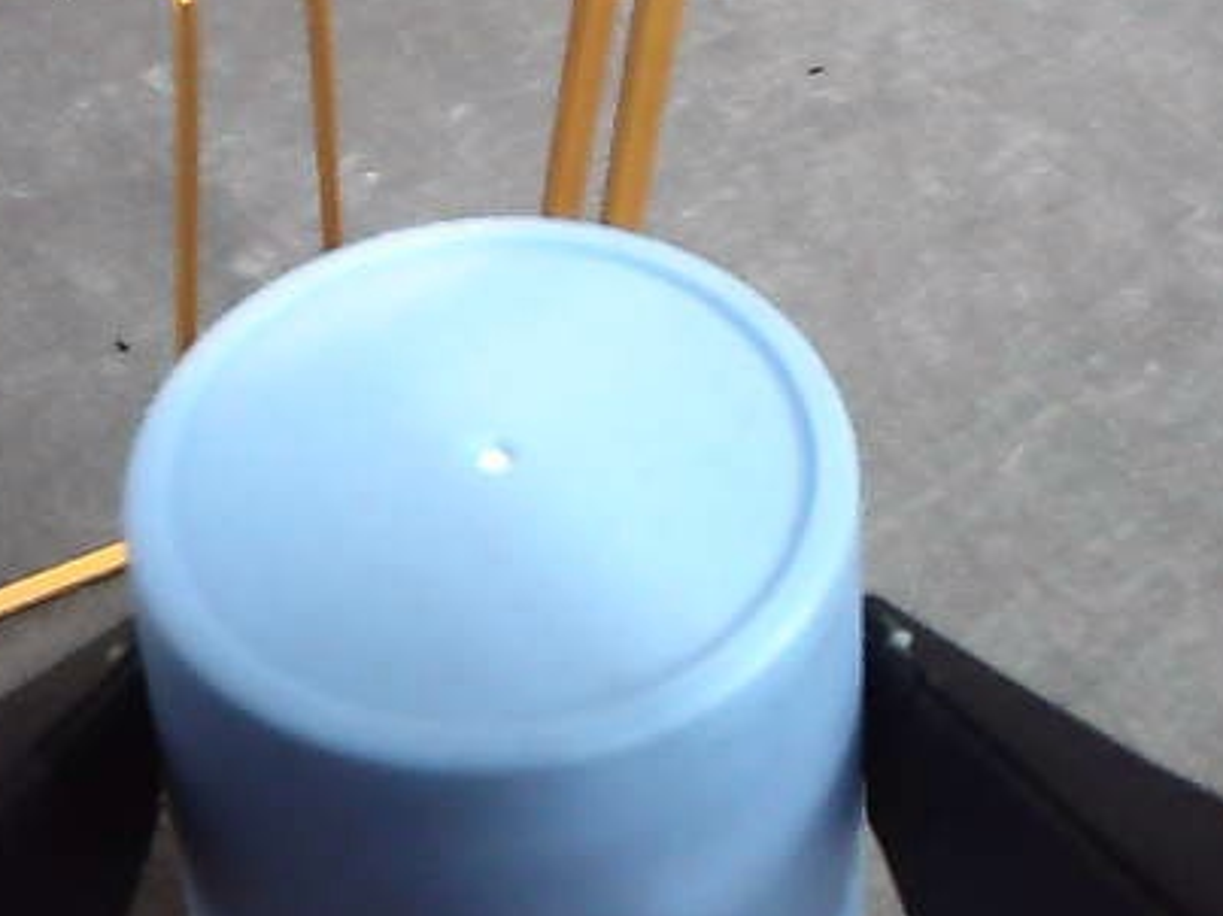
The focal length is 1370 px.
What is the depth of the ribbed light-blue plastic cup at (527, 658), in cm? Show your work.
Actual span: about 5.1 cm
Edges: (148, 662), (858, 656)
Span in the image = sqrt((858 - 148)^2 + (662 - 656)^2) = 710 px
Depth = focal length * actual span / span in the image = 1370 * 5.1 / 710 = 9.8 cm
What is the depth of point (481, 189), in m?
0.36
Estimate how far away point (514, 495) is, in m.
0.10
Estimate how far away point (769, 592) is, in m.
0.09
